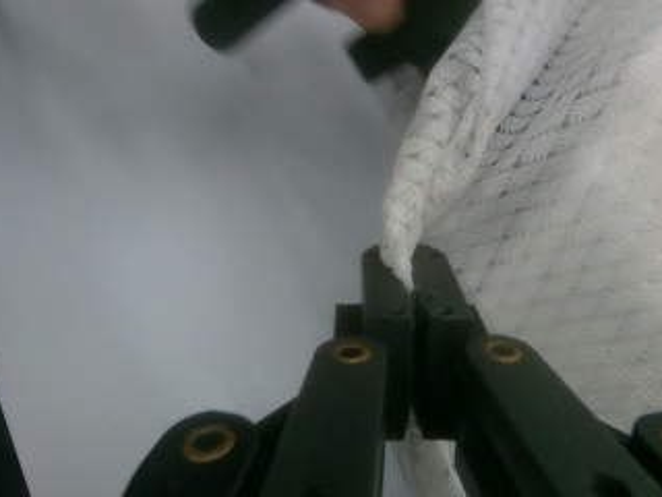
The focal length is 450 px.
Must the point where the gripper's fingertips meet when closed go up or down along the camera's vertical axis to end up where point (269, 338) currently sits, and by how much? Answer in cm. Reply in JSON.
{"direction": "down", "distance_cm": 3.0}

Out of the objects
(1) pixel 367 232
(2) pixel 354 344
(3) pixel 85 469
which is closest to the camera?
(2) pixel 354 344

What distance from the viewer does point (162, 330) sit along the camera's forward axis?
180 mm

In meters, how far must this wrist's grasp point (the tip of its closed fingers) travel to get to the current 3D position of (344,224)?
0.09

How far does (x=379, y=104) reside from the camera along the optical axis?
0.743 ft

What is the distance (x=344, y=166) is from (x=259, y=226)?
49mm

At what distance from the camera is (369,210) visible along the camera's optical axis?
0.675ft

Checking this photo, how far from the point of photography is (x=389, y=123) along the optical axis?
223 millimetres

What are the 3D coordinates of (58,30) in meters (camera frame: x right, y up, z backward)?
(-0.130, 0.105, -0.222)

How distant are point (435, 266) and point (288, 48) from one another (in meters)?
0.18

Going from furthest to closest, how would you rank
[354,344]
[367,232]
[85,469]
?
[367,232], [85,469], [354,344]

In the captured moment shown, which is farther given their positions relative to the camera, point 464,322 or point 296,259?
point 296,259

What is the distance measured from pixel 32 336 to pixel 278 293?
0.09 m

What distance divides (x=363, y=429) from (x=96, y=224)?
17.3cm

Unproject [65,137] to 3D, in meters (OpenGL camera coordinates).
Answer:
(-0.116, 0.049, -0.203)

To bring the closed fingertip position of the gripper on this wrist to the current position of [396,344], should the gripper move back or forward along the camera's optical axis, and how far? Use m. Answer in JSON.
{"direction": "back", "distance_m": 0.034}

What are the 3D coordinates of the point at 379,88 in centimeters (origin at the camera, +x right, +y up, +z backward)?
(2.5, 8.2, -23.0)

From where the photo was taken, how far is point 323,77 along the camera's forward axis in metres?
0.23

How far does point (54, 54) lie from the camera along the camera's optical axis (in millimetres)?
217

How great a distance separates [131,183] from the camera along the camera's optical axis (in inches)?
7.86

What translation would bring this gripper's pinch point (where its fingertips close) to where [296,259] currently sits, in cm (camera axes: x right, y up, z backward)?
(-3.0, 0.2, -8.3)

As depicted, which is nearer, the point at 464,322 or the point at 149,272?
the point at 464,322

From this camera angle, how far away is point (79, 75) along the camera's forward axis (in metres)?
0.21

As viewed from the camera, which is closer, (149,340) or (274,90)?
(149,340)

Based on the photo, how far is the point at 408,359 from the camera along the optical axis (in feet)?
0.25

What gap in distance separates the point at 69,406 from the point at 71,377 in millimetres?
10

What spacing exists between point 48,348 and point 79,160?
0.264 ft
